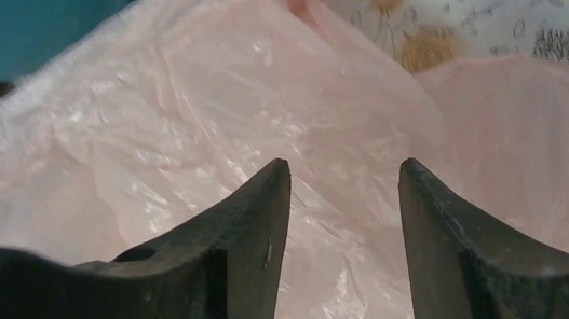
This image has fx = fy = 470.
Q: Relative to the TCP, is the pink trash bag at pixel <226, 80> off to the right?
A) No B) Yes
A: A
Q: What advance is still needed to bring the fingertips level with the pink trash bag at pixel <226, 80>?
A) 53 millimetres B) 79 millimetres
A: B
